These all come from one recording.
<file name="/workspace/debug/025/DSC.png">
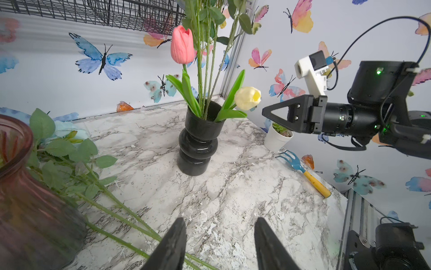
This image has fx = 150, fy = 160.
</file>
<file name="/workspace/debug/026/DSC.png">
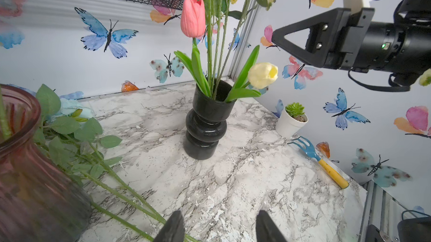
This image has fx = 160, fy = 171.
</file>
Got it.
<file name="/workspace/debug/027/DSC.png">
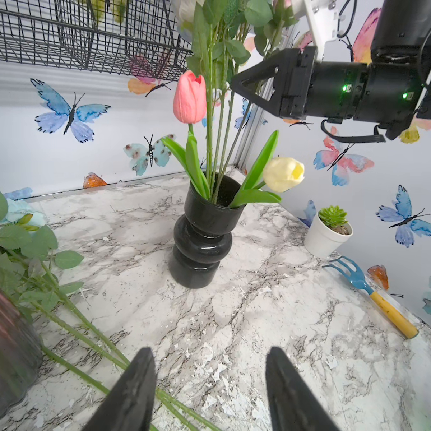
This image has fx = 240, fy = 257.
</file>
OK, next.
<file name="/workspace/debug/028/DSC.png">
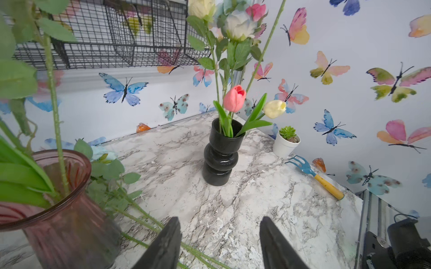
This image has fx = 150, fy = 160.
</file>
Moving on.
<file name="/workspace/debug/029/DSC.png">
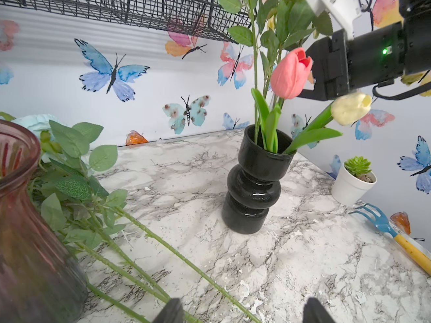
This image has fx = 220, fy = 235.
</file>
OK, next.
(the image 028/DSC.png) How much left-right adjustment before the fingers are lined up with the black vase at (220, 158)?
0.8 cm right
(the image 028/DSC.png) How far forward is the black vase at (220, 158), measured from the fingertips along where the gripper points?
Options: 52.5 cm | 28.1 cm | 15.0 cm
28.1 cm
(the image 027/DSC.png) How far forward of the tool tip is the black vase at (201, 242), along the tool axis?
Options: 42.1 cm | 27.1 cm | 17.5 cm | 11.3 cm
27.1 cm
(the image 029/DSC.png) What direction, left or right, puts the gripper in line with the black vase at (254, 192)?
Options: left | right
right
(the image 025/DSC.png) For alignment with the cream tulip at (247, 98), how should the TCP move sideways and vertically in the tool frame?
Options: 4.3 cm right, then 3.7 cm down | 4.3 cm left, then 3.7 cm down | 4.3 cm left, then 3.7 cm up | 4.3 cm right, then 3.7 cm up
4.3 cm right, then 3.7 cm up
